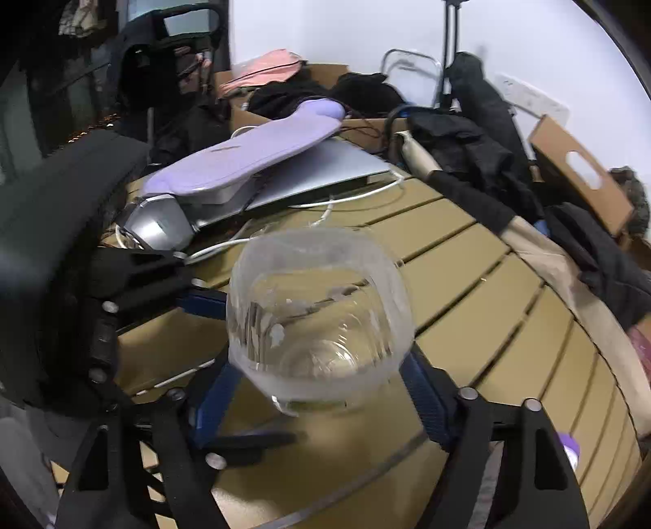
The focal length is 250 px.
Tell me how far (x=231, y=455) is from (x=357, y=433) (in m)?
0.075

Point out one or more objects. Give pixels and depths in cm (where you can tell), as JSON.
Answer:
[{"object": "white cable", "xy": [325, 203]}, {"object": "plain white wall", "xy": [346, 29]}, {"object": "pink cloth", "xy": [265, 68], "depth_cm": 92.1}, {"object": "silver laptop", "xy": [325, 171], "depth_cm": 27.7}, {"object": "clear glass jar", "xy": [320, 318]}, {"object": "slatted tan table", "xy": [488, 285], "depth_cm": 20.1}]

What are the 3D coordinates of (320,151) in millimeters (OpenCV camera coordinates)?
(-2, -174, 319)

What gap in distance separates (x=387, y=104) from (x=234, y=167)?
0.607 metres

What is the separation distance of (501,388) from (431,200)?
9.48 inches

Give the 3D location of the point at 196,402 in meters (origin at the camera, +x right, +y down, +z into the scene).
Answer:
(-0.043, 0.043, 0.070)

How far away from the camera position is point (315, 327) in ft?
0.549

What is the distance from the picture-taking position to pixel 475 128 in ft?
1.161

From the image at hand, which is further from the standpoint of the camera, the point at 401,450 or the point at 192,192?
the point at 192,192

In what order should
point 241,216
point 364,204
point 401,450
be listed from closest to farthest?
1. point 401,450
2. point 241,216
3. point 364,204

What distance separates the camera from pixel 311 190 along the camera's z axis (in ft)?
0.843

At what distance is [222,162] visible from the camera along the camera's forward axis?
207 millimetres

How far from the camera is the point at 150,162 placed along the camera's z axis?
2.297 feet

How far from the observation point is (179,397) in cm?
7.1

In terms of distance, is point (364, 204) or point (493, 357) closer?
point (493, 357)

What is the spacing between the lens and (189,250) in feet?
0.710

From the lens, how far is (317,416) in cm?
13.3

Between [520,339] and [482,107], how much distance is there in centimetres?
53.9
